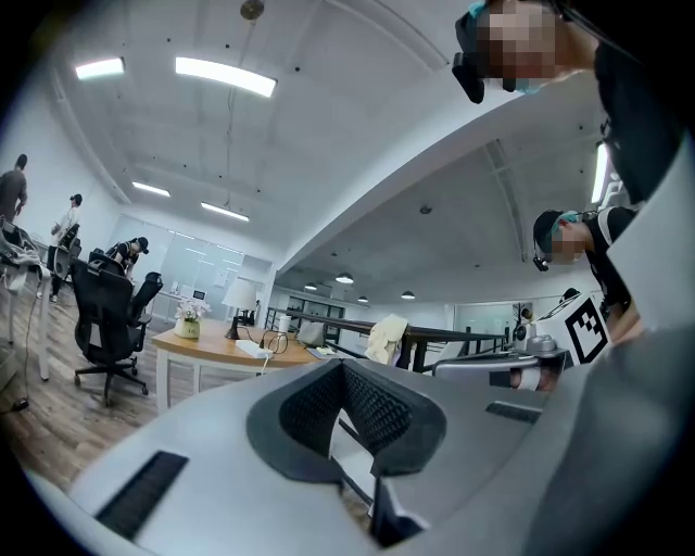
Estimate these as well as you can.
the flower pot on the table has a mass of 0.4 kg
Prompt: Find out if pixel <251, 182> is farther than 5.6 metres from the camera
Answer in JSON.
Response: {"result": false}

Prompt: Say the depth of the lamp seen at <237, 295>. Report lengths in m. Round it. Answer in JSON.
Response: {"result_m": 0.8}

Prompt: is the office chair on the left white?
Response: no, it's black

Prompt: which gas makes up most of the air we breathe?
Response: nitrogen

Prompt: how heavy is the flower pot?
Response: the flower pot has a mass of 0.4 kg.

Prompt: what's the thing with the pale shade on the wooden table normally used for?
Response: lighting up the area around it

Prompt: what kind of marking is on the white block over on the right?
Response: a black and white square marker pattern

